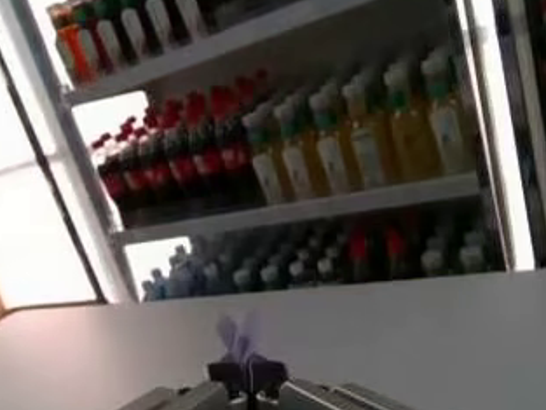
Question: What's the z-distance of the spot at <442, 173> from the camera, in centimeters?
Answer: about 104.4 centimeters

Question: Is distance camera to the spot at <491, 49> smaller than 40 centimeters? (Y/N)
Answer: N

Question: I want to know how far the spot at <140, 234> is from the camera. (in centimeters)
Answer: about 138.5 centimeters

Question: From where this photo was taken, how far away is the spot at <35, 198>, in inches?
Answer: about 98.8 inches

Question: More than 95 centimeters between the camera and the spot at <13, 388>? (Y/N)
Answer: N

